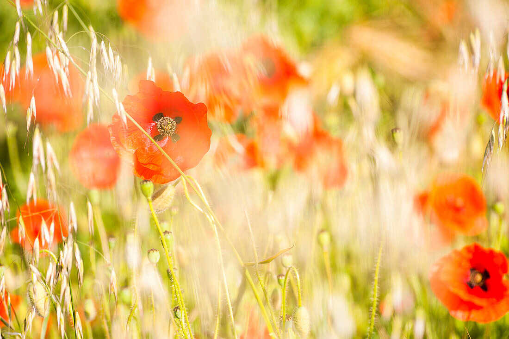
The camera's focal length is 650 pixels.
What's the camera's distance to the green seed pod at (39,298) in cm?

41.2

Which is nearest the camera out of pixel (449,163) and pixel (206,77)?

pixel (206,77)

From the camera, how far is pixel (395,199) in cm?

48.3

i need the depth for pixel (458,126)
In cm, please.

52.2

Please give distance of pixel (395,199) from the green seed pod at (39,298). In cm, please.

25.8

